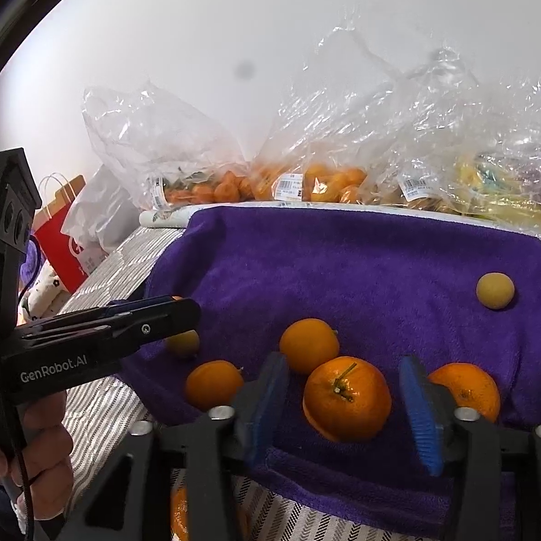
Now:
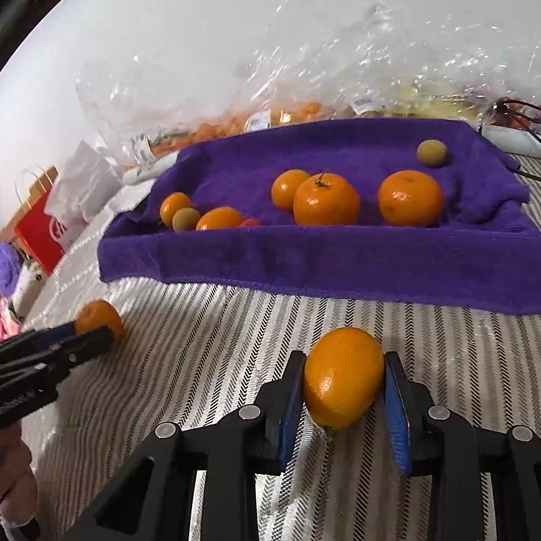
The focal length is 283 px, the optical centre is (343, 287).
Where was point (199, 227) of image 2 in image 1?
[191, 390]
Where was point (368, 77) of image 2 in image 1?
[425, 148]
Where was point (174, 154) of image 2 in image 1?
[190, 210]
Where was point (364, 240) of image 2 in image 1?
[384, 505]
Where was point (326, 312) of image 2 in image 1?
[330, 530]
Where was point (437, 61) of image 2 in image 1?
[509, 135]
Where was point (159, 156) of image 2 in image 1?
[175, 206]
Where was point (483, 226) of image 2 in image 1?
hidden
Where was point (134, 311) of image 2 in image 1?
[127, 436]
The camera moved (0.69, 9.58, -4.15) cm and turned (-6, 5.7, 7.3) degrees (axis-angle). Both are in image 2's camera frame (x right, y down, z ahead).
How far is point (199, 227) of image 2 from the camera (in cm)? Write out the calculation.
In image 1: (191, 390)
Lens distortion: too large to triangulate
Depth ≈ 17.6 cm
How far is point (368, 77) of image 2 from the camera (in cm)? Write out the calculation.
In image 1: (425, 148)
Lens distortion: too large to triangulate
Depth ≈ 30.1 cm
